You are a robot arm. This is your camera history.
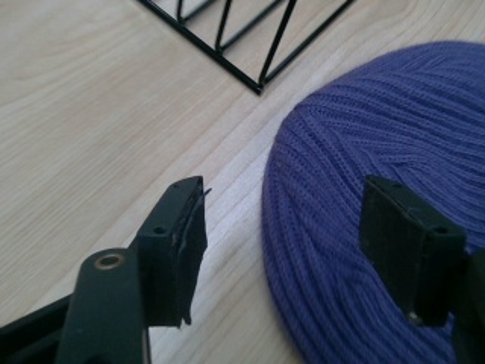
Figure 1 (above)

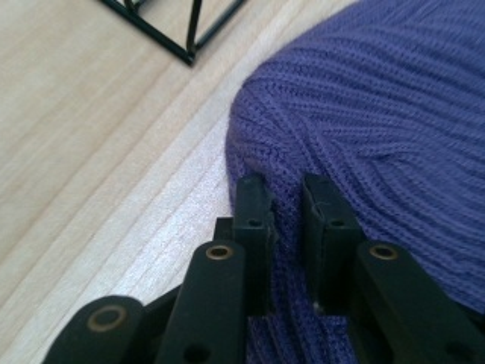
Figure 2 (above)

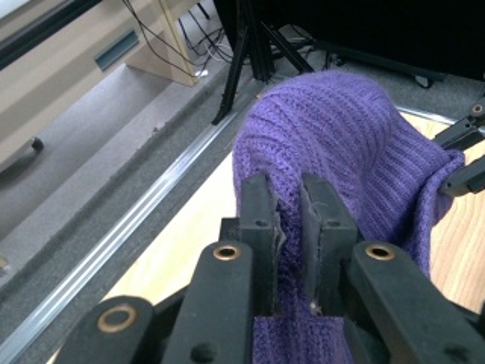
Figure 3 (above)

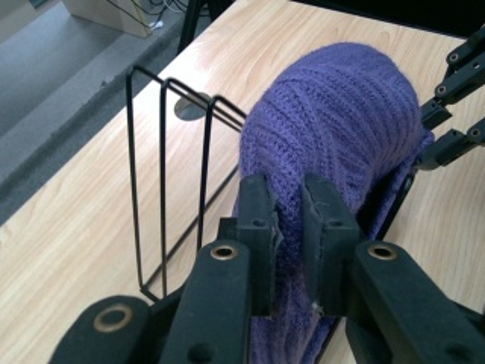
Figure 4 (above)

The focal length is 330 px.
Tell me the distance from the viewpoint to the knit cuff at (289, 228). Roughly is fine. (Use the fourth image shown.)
96mm, roughly.
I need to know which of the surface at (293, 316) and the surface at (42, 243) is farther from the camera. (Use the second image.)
That's the surface at (42, 243).
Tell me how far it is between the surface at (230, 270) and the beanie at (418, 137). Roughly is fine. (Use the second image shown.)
About 96mm, straight-line.
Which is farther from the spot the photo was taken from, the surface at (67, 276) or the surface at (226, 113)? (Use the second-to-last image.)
I'd go with the surface at (226, 113).
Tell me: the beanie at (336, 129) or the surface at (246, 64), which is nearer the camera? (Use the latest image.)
The beanie at (336, 129).
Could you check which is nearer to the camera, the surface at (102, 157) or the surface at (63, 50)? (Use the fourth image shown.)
That's the surface at (102, 157).
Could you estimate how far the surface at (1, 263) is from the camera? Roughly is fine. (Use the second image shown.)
The camera is 121mm from the surface at (1, 263).
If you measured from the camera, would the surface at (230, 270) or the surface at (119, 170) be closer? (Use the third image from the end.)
the surface at (230, 270)
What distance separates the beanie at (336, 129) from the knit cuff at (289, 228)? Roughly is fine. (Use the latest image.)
~37mm
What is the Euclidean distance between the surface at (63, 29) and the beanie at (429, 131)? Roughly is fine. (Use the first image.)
Estimated: 214mm.
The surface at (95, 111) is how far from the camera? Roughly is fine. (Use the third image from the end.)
Somewhere near 133mm.
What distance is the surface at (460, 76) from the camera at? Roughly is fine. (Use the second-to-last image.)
Roughly 1243mm.
